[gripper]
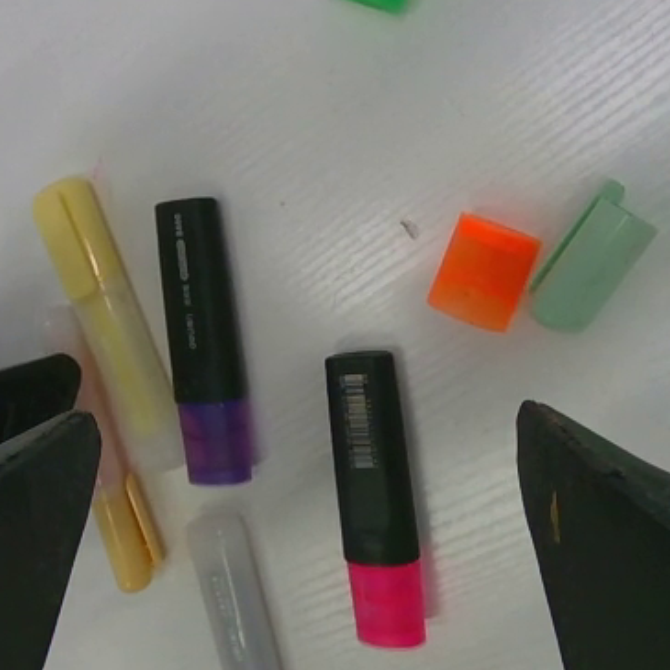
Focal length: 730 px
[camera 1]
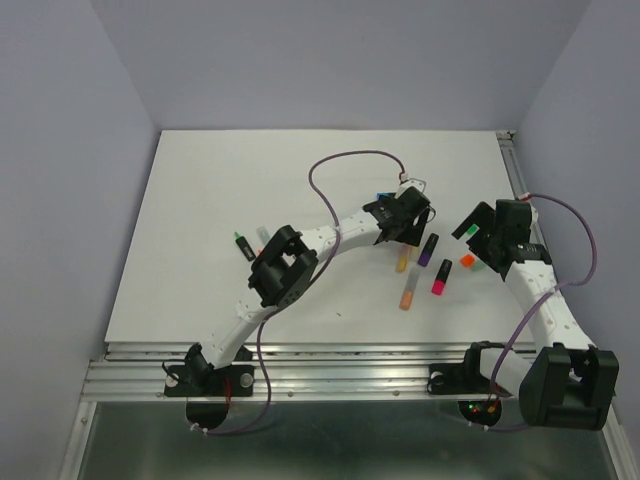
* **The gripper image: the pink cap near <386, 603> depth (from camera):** 25 centimeters
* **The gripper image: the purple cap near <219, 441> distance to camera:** 26 centimeters
